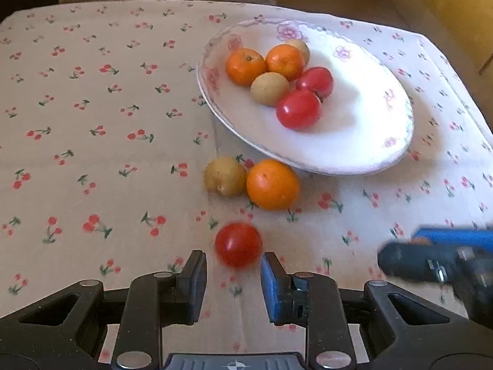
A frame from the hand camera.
Can you estimate how wide the orange at (x=273, y=183) actually is?
1) 6.8 cm
2) 3.3 cm
Answer: 2) 3.3 cm
Let me check the distance from the orange at (x=273, y=183) to the white flowered plate at (x=363, y=132).
1) 11.6 cm
2) 27.7 cm
3) 7.6 cm
4) 18.0 cm
Answer: 1) 11.6 cm
What's the red tomato at (x=237, y=242)'s width?
1) 2.7 cm
2) 1.3 cm
Answer: 1) 2.7 cm
Need to know the nearer one: the red tomato at (x=237, y=242) or the white flowered plate.
1) the white flowered plate
2) the red tomato
Answer: 2) the red tomato
What's the small tan fruit at (x=225, y=177)'s width?
1) 4.1 cm
2) 2.7 cm
Answer: 2) 2.7 cm
